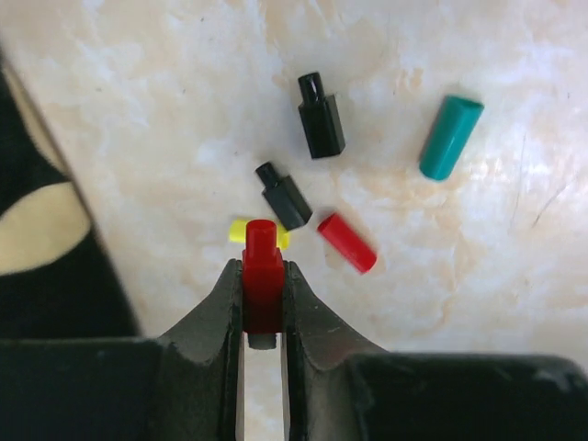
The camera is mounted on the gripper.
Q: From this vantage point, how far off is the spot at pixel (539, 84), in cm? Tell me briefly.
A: Seen from the camera, the spot at pixel (539, 84) lies at a depth of 13.9 cm.
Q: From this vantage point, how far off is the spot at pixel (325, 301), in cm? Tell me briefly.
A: Seen from the camera, the spot at pixel (325, 301) lies at a depth of 22.3 cm.
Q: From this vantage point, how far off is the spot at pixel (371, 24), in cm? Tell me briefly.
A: Seen from the camera, the spot at pixel (371, 24) lies at a depth of 14.4 cm.
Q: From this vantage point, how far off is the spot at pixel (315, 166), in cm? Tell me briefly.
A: Seen from the camera, the spot at pixel (315, 166) lies at a depth of 18.2 cm.
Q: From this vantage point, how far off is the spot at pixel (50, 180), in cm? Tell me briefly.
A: Seen from the camera, the spot at pixel (50, 180) lies at a depth of 21.9 cm.
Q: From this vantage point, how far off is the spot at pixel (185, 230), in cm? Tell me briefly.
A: Seen from the camera, the spot at pixel (185, 230) lies at a depth of 22.9 cm.
